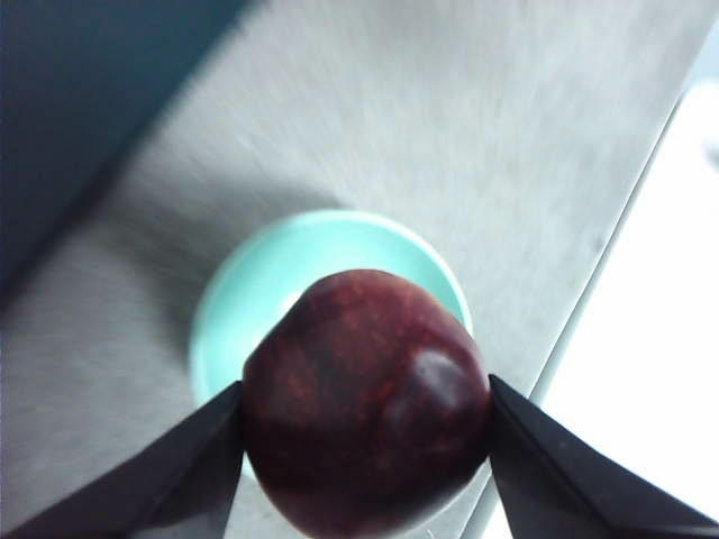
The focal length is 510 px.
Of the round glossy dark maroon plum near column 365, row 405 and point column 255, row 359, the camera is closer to the round glossy dark maroon plum near column 365, row 405.
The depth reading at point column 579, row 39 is 0.341 meters.
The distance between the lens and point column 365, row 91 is 0.296 meters.
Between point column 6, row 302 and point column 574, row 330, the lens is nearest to point column 6, row 302.
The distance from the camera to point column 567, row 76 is 0.335 meters.
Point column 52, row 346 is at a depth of 0.239 meters.
